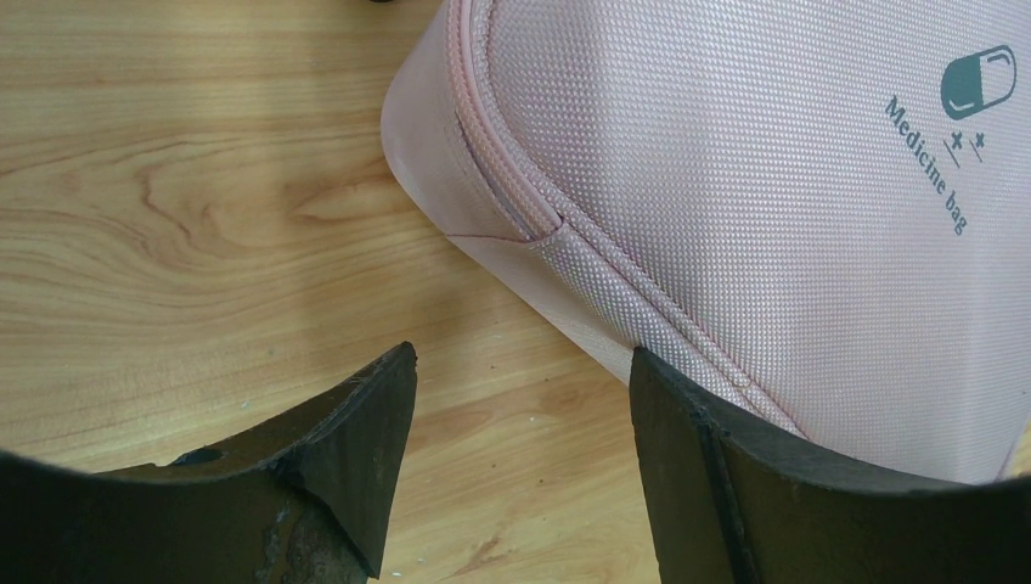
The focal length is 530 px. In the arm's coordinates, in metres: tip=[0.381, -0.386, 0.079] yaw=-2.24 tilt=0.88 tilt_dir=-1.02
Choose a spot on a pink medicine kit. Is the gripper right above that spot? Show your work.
Pink medicine kit: pixel (754, 183)
Where the gripper would land: (456, 328)
Gap right in the picture: about 0.050 m
Gap up in the picture: about 0.048 m
Picture right, in the arm's axes = (cos(yaw), sin(yaw)) = (cos(-2.24), sin(-2.24)) = (-0.620, -0.784)
Picture up, in the arm's axes = (-sin(yaw), cos(yaw)) = (0.784, -0.620)
Move = gap right * picture right + gap up * picture up = 0.050 * (-0.620, -0.784) + 0.048 * (0.784, -0.620) = (0.007, -0.069) m
Goal = tip + move = (0.381, -0.386) + (0.007, -0.069) = (0.388, -0.455) m
Length of the move = sqrt(0.007^2 + (-0.069)^2) = 0.069 m
Lined up (within 0.02 m)? 0.069 >= 0.02, so no
